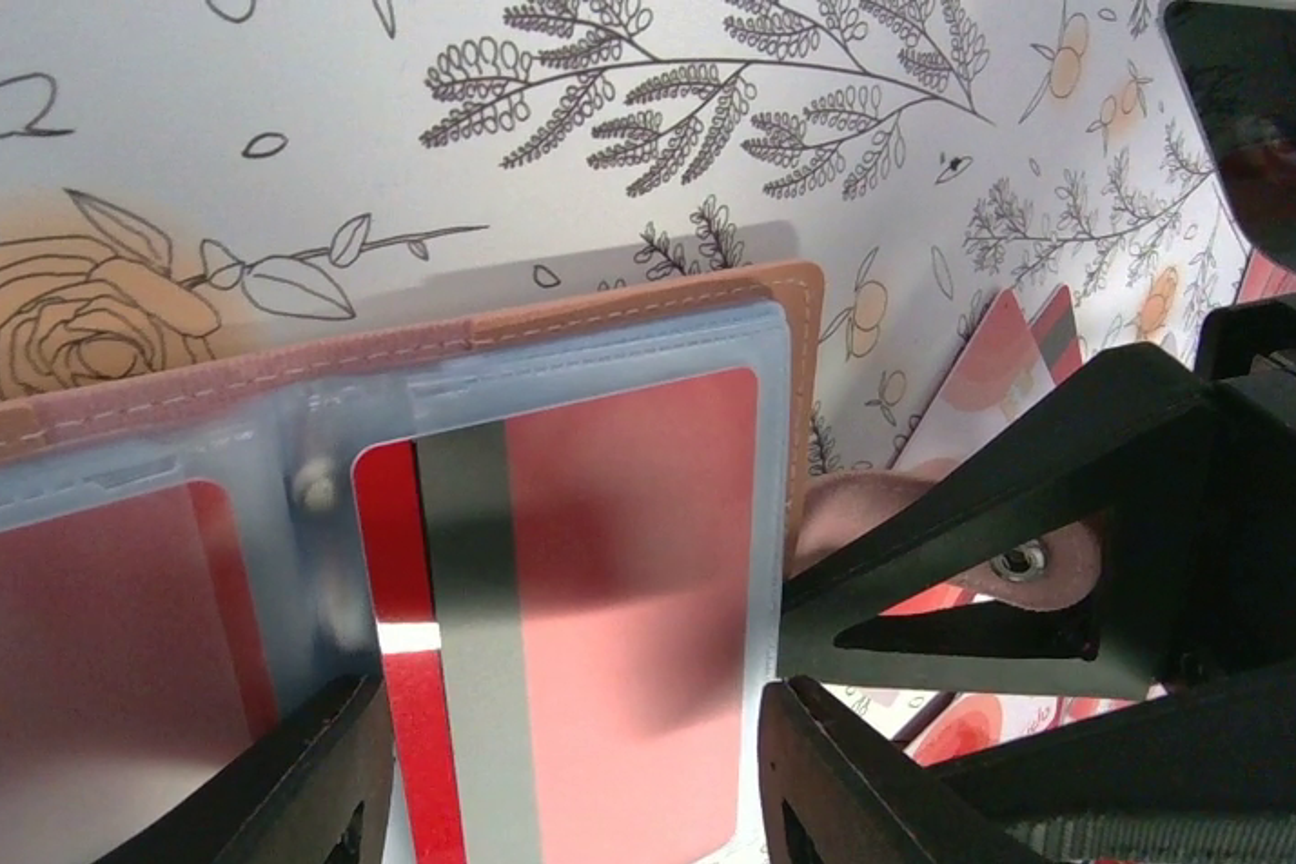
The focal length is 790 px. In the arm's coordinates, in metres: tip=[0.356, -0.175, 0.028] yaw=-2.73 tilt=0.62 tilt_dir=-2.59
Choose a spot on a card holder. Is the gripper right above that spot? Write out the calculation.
Card holder: at (82, 603)
Going straight down, the gripper lands at: (516, 658)
Offset right in the picture ≈ -0.046 m
Offset up in the picture ≈ 0.024 m
Picture right, in the arm's axes = (cos(yaw), sin(yaw)) = (cos(-2.73), sin(-2.73)) = (-0.916, -0.400)
Picture up, in the arm's axes = (-sin(yaw), cos(yaw)) = (0.400, -0.916)
Move = offset right · picture right + offset up · picture up = -0.046 · (-0.916, -0.400) + 0.024 · (0.400, -0.916) = (0.052, -0.004) m
New position = tip + move = (0.356, -0.175) + (0.052, -0.004) = (0.408, -0.179) m
Distance to move = √(0.052² + (-0.004)²) = 0.052 m
Lined up (within 0.02 m)? 0.052 ≥ 0.02, so no
